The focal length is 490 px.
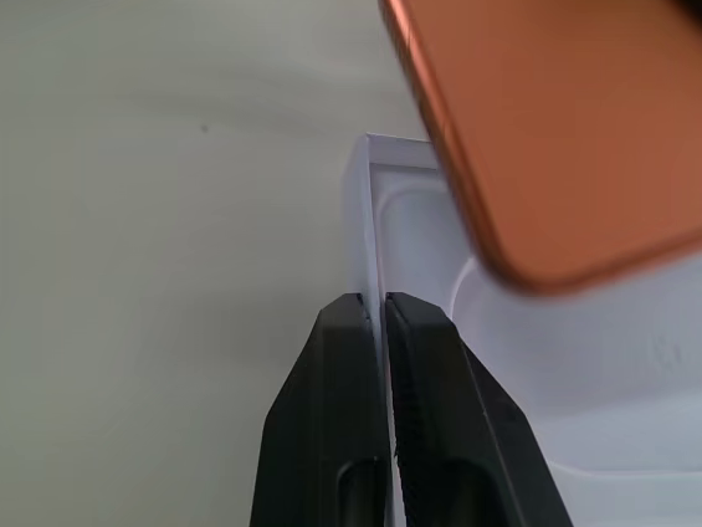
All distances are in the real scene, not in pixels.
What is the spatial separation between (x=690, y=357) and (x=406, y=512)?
0.10m

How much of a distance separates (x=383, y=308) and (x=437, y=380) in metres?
0.02

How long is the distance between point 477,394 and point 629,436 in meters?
0.07

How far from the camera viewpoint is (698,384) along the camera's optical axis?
12.5 cm

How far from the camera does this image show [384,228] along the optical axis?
0.354 ft

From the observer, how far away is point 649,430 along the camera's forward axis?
0.383 feet

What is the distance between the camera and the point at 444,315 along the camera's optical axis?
0.266 ft

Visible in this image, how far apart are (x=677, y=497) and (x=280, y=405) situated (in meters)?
0.10

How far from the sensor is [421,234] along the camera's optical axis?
0.356 feet

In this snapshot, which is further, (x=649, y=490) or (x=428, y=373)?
(x=649, y=490)

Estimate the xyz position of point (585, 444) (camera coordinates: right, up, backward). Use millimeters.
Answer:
(52, -41, -110)

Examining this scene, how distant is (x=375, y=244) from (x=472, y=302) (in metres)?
0.03

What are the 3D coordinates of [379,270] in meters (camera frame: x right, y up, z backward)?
(0.006, -0.001, -0.104)

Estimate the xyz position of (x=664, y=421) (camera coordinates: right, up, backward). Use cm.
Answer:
(7.5, -3.8, -11.9)

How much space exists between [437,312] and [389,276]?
0.080 feet

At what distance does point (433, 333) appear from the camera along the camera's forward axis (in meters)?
0.08

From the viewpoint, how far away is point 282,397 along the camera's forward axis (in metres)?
0.07

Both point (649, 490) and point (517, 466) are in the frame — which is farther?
point (649, 490)

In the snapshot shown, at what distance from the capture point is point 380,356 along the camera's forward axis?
8.3 centimetres

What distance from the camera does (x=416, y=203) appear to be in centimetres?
11.0
